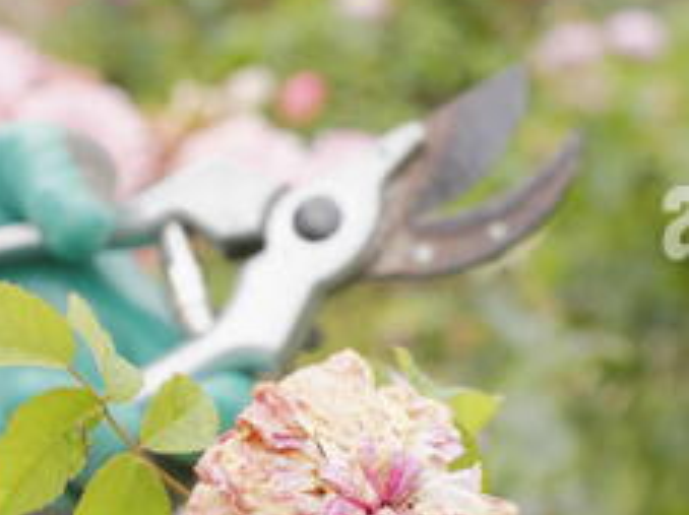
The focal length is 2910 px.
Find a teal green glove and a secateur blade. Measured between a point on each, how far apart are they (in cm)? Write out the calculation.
Teal green glove: pixel (53, 275), depth ≈ 85.6 cm
Secateur blade: pixel (455, 175), depth ≈ 87.2 cm
Offset across the image ≈ 12.4 cm
Depth offset = 87.2 - 85.6 = 1.6 cm
Straight-line distance = sqrt(offset across the image^2 + depth offset^2) = sqrt(12.4^2 + 1.6^2) = 12.5 cm
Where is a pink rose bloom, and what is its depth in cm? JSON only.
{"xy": [336, 476], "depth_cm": 59.6}
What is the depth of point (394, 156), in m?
0.87
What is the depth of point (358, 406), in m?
0.61
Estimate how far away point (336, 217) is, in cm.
85.2
